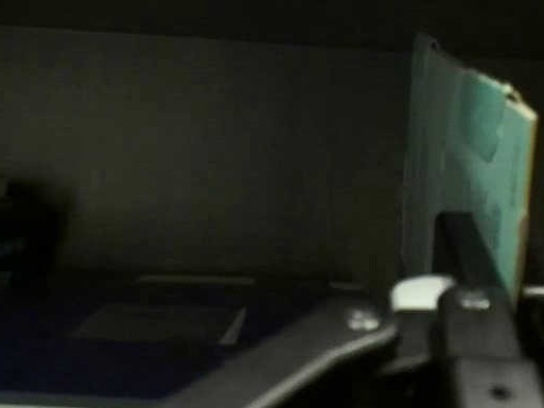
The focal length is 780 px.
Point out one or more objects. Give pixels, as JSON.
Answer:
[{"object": "thin green book", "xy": [486, 153]}]

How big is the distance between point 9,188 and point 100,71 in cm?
9.7

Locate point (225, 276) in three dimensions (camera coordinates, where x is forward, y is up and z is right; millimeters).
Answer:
(515, -47, -30)

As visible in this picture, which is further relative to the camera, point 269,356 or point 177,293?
point 177,293

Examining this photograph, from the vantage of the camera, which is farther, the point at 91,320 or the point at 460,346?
the point at 91,320

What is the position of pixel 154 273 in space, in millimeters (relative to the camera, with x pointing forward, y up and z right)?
(518, -45, -76)

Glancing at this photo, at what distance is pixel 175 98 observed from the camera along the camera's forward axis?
0.53m

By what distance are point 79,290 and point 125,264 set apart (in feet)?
0.23

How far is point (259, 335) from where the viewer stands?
371mm

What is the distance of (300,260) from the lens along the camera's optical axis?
525 millimetres

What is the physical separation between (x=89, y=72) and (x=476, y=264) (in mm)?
432

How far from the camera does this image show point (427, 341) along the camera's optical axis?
122 mm

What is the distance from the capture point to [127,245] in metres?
0.53

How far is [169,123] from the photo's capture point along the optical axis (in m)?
0.53

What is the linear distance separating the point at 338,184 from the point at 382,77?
7.8cm

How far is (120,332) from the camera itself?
1.229ft

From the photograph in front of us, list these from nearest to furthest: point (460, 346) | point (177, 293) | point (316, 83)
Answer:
1. point (460, 346)
2. point (177, 293)
3. point (316, 83)

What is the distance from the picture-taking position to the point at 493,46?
0.45 meters
